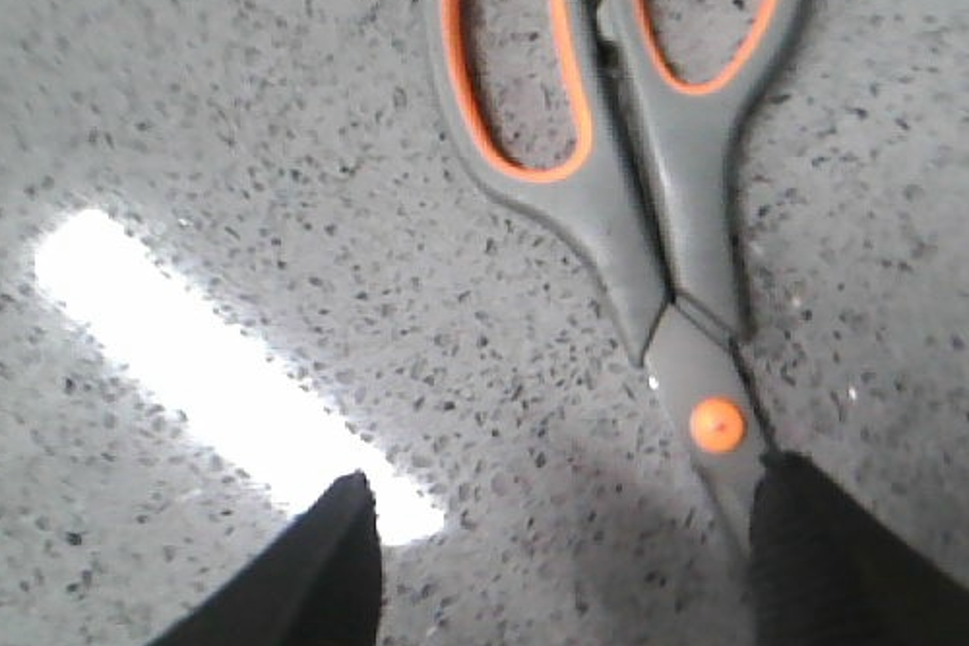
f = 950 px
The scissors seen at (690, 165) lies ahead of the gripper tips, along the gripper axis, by 0.081 metres.
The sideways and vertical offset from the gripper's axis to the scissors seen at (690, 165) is 0.023 metres right and 0.027 metres up.
